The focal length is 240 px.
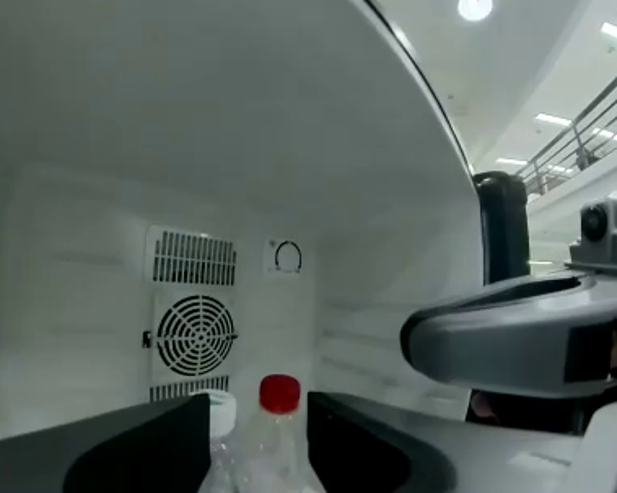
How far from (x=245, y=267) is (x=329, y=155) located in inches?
6.12

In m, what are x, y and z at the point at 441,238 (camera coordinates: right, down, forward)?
(0.138, -0.010, 0.248)

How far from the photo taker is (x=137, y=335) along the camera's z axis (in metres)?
0.173

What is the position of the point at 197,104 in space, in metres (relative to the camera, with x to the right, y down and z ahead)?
(-0.053, -0.074, 0.110)

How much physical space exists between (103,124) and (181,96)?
5.5 cm

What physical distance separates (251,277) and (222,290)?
0.131ft

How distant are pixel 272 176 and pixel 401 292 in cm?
18.4

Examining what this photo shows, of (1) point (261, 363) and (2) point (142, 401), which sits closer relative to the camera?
(2) point (142, 401)

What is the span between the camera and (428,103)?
11.7 cm

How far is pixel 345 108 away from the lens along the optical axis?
0.121m

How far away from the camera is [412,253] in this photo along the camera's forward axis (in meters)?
0.267

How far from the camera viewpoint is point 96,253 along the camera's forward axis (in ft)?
0.515

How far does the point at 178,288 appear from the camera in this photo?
207 mm

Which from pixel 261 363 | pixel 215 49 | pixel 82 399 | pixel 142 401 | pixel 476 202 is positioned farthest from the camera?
pixel 261 363

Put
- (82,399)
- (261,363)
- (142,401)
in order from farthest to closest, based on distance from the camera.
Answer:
(261,363)
(142,401)
(82,399)

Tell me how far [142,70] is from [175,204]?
14.6cm

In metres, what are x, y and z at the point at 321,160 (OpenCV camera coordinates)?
(0.010, -0.060, 0.171)

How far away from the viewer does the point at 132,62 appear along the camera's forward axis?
7.5 cm

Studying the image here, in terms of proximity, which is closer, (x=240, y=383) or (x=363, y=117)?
(x=363, y=117)

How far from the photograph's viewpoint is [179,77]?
0.090m

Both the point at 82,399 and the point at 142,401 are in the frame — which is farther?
the point at 142,401

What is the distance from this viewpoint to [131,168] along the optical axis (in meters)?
0.160

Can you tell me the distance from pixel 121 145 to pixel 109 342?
6.21 inches
